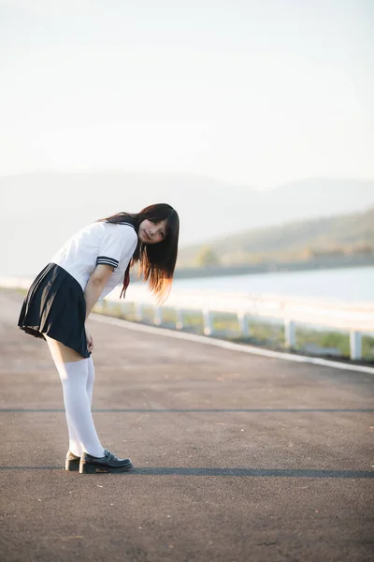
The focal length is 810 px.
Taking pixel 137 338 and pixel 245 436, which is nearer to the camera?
pixel 245 436

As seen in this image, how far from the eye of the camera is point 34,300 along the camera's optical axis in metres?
5.51

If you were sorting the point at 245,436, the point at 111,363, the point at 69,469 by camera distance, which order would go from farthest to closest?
the point at 111,363
the point at 245,436
the point at 69,469

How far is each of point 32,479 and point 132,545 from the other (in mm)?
1620

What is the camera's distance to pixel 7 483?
5.32m

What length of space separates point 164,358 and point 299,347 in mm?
2907

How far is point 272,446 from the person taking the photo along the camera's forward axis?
632cm

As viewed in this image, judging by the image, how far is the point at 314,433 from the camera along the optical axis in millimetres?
6852

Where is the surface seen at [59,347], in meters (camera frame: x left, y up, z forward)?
(0.87, -0.45, 5.52)

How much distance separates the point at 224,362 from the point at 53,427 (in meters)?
5.25

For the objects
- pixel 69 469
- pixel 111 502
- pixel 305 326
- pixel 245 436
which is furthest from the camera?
pixel 305 326

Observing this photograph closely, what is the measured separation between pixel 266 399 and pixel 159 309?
13131 millimetres

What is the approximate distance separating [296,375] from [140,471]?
17.8 feet

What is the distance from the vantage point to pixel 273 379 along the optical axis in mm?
10289

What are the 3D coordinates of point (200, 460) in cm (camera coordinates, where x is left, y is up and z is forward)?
(-10, -130, 589)

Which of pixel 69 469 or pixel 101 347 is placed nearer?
pixel 69 469

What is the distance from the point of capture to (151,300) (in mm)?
21469

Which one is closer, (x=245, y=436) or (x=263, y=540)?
(x=263, y=540)

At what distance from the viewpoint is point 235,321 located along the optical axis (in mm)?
26141

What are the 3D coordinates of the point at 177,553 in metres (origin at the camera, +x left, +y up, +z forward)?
(0.05, -1.30, 3.88)

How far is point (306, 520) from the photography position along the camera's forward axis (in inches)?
172

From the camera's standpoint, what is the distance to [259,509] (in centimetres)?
460

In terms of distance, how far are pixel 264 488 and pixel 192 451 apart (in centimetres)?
118
